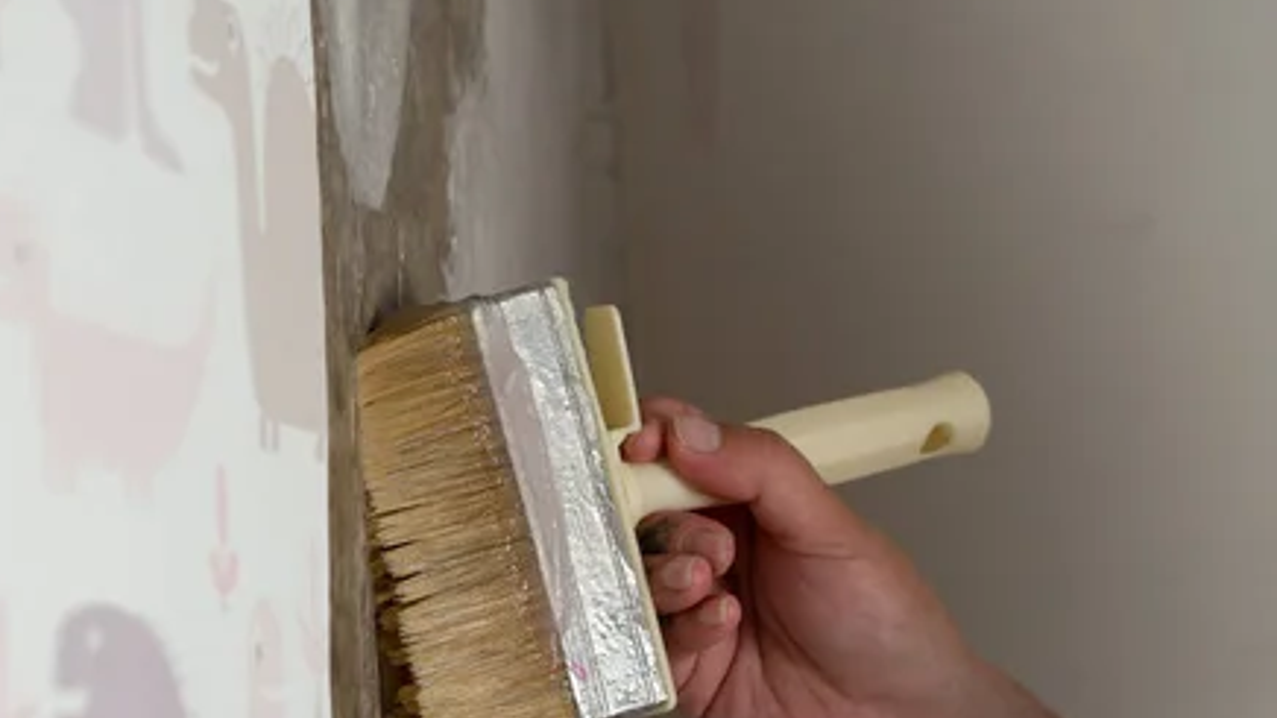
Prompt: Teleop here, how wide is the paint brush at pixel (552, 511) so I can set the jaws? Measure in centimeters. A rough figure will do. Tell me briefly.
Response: My estimate is 13 centimetres.

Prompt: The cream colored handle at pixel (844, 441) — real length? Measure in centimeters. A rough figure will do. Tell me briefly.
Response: It's 12 centimetres long.

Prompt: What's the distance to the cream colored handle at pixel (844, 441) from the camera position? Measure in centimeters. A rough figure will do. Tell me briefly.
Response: Somewhere near 83 centimetres.

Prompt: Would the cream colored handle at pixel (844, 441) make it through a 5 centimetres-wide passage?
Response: yep

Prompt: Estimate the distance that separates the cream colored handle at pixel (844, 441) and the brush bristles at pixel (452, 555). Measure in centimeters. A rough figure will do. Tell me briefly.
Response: That's roughly 16 centimetres.

